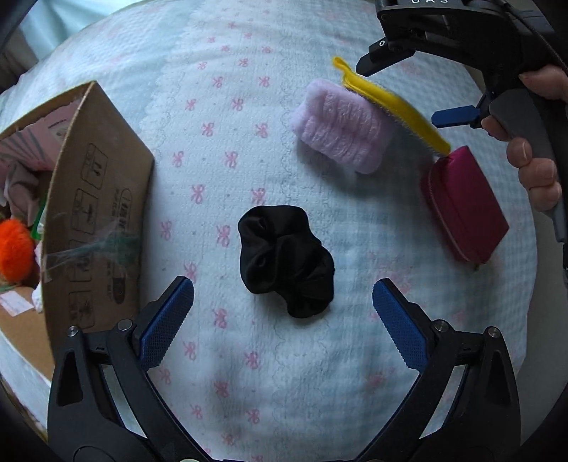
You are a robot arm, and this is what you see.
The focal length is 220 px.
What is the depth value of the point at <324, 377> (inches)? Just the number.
5.2
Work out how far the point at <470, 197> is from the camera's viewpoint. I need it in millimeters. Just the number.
131
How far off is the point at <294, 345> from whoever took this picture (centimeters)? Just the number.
13.9
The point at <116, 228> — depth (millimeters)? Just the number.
114
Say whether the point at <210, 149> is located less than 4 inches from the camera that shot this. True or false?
false
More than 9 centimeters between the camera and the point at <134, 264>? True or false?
true
